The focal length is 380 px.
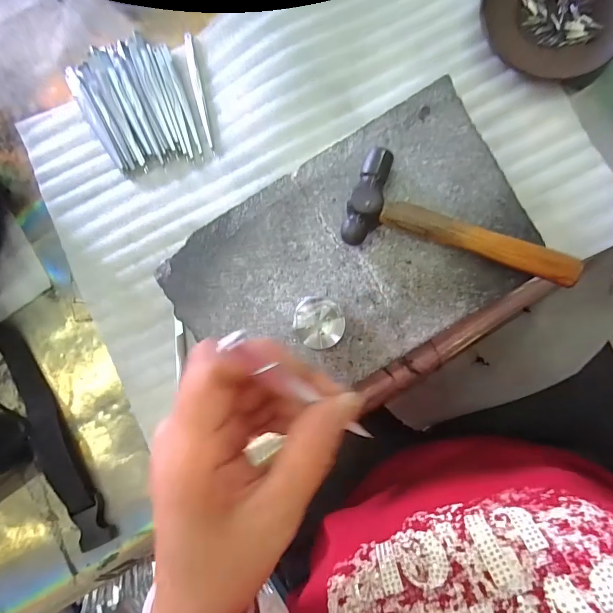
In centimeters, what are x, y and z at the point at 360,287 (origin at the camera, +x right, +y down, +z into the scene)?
(3.7, -1.4, 26.3)

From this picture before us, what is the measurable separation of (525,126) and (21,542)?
557 millimetres

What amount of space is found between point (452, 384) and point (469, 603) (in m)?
0.216

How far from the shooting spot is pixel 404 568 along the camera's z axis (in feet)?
0.683

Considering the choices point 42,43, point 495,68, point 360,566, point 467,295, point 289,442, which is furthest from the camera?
point 42,43

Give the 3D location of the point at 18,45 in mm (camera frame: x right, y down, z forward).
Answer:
(-266, -242, 349)

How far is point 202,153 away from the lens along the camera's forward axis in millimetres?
329

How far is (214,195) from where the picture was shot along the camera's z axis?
1.068 feet

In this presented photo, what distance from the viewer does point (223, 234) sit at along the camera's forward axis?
269 millimetres

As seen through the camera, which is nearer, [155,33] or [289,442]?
[289,442]

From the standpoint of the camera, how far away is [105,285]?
1.093 ft

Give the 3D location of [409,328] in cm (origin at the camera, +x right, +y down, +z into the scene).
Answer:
(7.1, 1.5, 26.0)

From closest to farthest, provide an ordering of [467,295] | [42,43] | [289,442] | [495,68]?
[289,442], [467,295], [495,68], [42,43]

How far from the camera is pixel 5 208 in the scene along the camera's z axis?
1.116 ft

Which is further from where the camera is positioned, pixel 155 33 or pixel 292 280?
pixel 155 33

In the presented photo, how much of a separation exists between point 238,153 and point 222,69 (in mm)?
75

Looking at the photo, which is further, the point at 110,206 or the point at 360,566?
the point at 110,206

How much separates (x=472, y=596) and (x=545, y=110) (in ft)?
1.140

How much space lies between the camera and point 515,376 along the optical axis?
1.188 ft

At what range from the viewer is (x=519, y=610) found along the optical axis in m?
0.175

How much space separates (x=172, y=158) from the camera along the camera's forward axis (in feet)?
1.080

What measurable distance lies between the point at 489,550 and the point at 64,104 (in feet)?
1.533

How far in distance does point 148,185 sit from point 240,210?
0.389 feet
